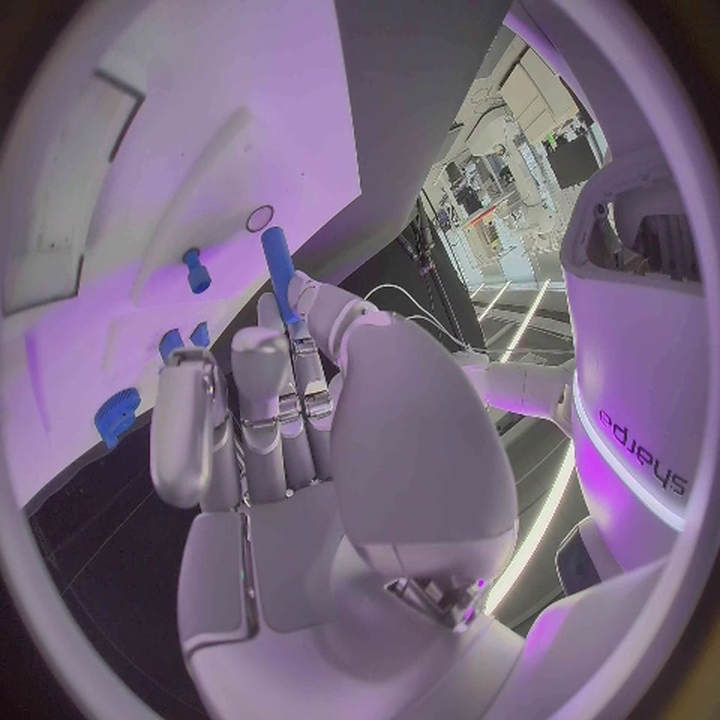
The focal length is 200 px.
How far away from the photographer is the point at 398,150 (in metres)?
0.163

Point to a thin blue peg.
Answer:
[279,270]

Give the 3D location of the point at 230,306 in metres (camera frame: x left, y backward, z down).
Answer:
(0.141, -0.208, -0.049)

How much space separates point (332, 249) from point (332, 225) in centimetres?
8.4

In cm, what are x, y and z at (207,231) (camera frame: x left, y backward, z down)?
(8.8, -9.6, -6.2)

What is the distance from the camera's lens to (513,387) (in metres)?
0.351

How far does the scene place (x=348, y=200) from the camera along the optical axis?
200mm

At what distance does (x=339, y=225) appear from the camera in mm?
247

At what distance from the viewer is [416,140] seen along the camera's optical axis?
0.523 feet

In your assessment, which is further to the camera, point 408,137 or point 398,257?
point 398,257

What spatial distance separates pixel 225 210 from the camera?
9.5 cm

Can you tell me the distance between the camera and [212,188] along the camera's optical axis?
7.5 cm

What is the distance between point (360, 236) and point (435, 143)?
0.193 meters

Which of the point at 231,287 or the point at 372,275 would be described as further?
the point at 372,275

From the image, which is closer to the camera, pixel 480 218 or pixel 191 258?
pixel 191 258

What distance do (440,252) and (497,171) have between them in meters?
2.422

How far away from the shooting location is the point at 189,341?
0.177 meters

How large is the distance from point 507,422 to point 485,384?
3.869 metres
